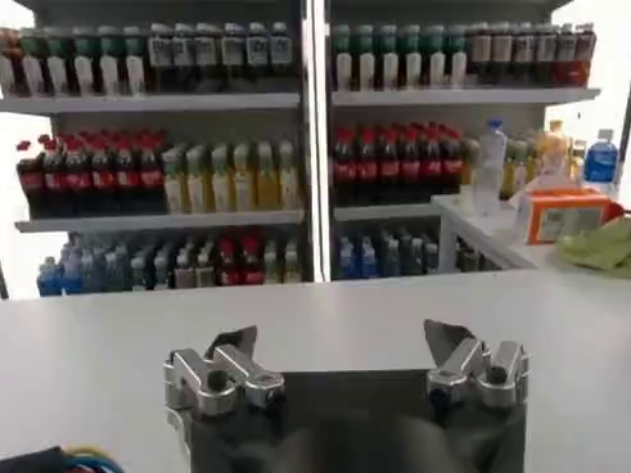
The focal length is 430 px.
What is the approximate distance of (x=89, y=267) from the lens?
1.37m

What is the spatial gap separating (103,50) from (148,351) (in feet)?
3.68

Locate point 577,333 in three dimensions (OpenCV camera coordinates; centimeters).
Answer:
(31.3, 11.5, 48.9)

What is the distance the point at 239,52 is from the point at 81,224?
0.71m

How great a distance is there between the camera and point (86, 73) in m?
1.27

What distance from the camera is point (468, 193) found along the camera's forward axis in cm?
113.2

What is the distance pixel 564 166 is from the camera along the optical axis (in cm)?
100.9

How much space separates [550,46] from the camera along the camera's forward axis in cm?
131.5

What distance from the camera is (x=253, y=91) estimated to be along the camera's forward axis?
132.7 cm

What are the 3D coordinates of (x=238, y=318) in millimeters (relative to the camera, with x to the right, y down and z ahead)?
(-99, 105, 549)

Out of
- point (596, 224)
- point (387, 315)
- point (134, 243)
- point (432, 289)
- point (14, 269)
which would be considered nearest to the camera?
point (387, 315)

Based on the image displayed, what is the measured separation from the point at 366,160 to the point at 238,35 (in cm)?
53.7

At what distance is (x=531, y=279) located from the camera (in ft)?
2.11

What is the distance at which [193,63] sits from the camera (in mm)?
1293

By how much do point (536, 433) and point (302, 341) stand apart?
0.831ft

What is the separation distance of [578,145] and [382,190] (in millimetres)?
695

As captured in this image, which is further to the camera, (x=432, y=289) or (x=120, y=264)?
(x=120, y=264)

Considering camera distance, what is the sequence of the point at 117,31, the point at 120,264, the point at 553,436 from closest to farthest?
1. the point at 553,436
2. the point at 117,31
3. the point at 120,264

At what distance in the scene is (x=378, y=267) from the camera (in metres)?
1.45

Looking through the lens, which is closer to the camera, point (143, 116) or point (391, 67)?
point (391, 67)

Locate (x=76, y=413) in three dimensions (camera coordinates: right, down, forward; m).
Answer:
(-0.216, 0.160, 0.387)

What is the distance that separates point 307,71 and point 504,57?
64.5 centimetres
